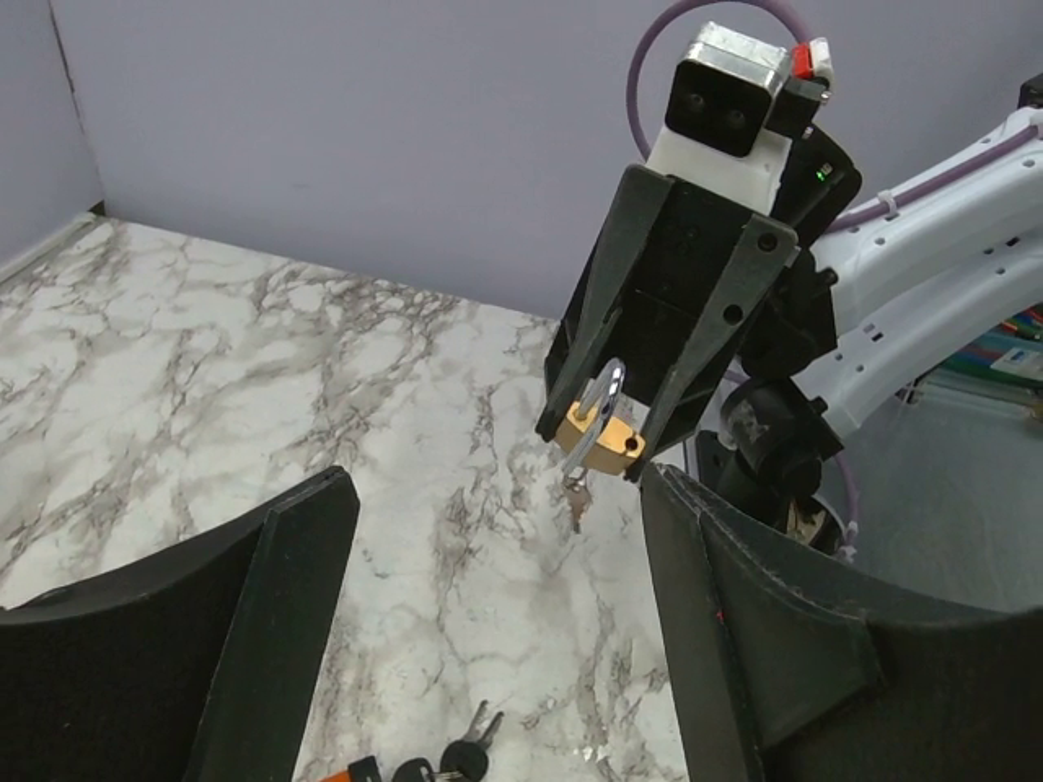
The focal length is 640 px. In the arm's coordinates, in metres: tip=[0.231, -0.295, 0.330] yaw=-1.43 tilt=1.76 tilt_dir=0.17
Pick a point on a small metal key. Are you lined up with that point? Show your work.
Small metal key: at (465, 758)
Spot straight below the gripper: below the picture
Error right in the picture ≈ 0.021 m
Error up in the picture ≈ 0.059 m
Picture right, in the arm's axes = (cos(yaw), sin(yaw)) = (cos(-1.43), sin(-1.43)) = (0.140, -0.990)
Picture up, in the arm's axes = (-sin(yaw), cos(yaw)) = (0.990, 0.140)
Move = error right * picture right + error up * picture up = 0.021 * (0.140, -0.990) + 0.059 * (0.990, 0.140) = (0.061, -0.013) m
Target = tip + move = (0.231, -0.295) + (0.061, -0.013) = (0.292, -0.308) m
Distance to move = sqrt(0.061^2 + (-0.013)^2) = 0.062 m
Lined up (within 0.02 m)? 0.062 >= 0.02, so no
